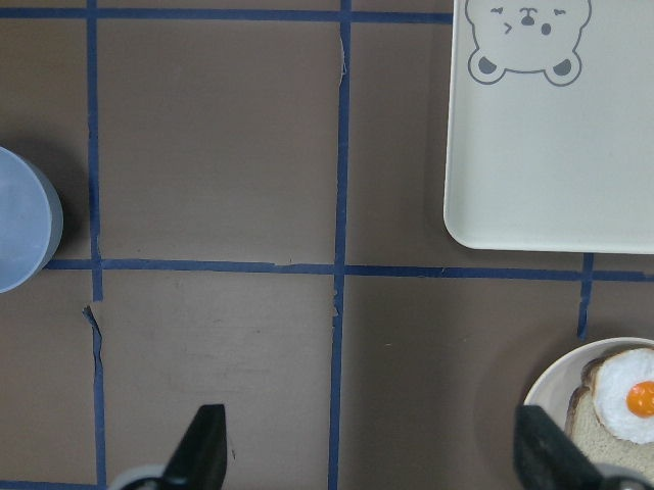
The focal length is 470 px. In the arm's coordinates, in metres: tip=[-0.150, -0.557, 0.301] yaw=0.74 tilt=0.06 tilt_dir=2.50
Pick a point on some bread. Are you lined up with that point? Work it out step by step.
Bread: at (603, 448)
Spot straight below the gripper: (348, 288)
Offset right in the picture ≈ 0.252 m
Offset up in the picture ≈ -0.167 m
Picture right, in the arm's axes = (cos(yaw), sin(yaw)) = (cos(0.74), sin(0.74)) = (0.738, 0.674)
Picture up, in the arm's axes = (-sin(yaw), cos(yaw)) = (-0.674, 0.738)
Move = offset right * picture right + offset up * picture up = 0.252 * (0.738, 0.674) + (-0.167) * (-0.674, 0.738) = (0.299, 0.047) m
Target = tip + move = (-0.150, -0.557) + (0.299, 0.047) = (0.149, -0.510) m
Length of the move = sqrt(0.299^2 + 0.047^2) = 0.303 m
Lined up (within 0.02 m)? 0.303 >= 0.02, so no
